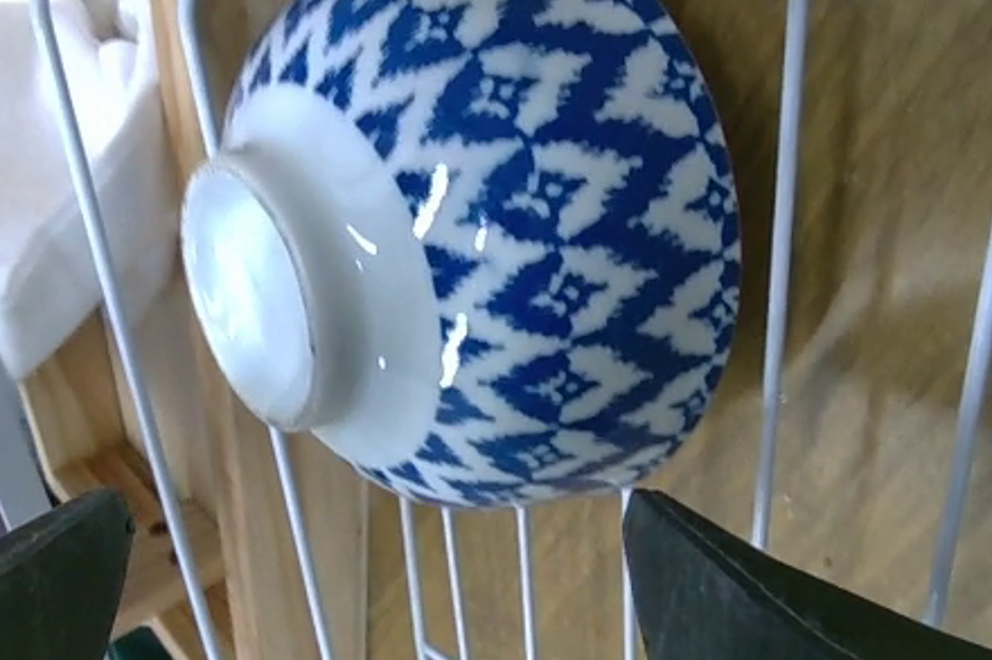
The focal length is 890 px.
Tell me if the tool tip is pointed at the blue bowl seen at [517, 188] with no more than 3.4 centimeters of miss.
No.

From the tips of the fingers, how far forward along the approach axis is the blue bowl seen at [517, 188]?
2.3 centimeters in the pointing direction.

